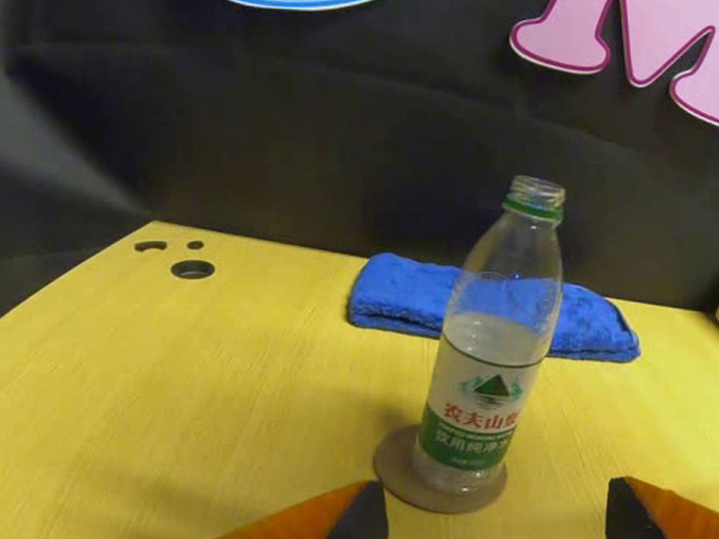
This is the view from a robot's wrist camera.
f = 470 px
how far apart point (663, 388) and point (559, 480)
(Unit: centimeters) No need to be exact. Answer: 20 cm
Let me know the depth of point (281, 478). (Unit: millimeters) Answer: 253 mm
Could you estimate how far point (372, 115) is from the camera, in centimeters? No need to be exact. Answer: 47 cm
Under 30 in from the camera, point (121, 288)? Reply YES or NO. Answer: YES
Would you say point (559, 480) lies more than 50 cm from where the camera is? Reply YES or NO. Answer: NO
